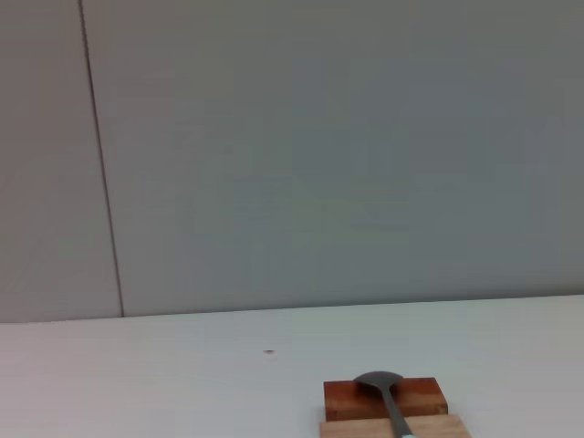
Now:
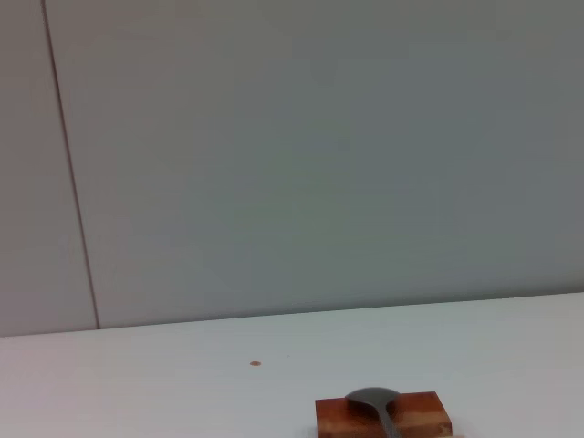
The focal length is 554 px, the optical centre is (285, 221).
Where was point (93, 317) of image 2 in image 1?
[118, 305]
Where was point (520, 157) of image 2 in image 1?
[525, 162]
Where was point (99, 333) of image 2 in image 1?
[127, 321]
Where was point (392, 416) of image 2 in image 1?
[395, 397]
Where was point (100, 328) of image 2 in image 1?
[125, 316]
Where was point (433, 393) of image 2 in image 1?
[433, 379]
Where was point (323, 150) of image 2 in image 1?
[337, 152]
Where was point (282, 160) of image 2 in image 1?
[298, 161]
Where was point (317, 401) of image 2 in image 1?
[325, 383]
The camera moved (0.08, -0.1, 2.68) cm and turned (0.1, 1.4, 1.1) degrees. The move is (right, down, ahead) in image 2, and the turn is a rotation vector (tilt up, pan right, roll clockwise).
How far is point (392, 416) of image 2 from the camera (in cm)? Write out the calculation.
Same point in image 1: (395, 397)
Lens distortion: small
With the camera's turn undone = (395, 397) rotated by (-0.1, -1.4, -1.1) degrees = (384, 395)
Disparity in y = 395 - 416 = -21 px
Pixels from centre = 395 - 221 = 174 px
Depth = (focal length × move down - pixels from centre × move ahead) / disparity = (554 × (-0.1) - 174 × 2.68) / (-21) = (-55.4 - 466.32) / (-21) = -521.72 / (-21) = 24.8 cm
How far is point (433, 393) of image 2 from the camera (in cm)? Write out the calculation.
Same point in image 1: (433, 379)
Lens distortion: small
With the camera's turn undone = (433, 379) rotated by (-0.1, -1.4, -1.1) degrees = (422, 376)
Disparity in y = 376 - 393 = -17 px
Pixels from centre = 376 - 221 = 155 px
Depth = (focal length × move down - pixels from centre × move ahead) / disparity = (554 × (-0.1) - 155 × 2.68) / (-17) = (-55.4 - 415.4) / (-17) = -470.8 / (-17) = 27.7 cm
